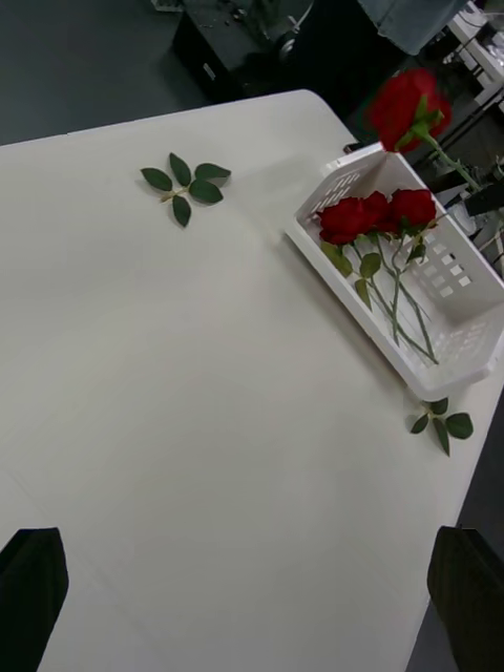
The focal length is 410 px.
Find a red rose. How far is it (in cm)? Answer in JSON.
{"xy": [343, 223], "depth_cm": 62.8}
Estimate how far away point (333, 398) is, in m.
0.55
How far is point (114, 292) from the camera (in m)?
0.45
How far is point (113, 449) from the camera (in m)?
0.38
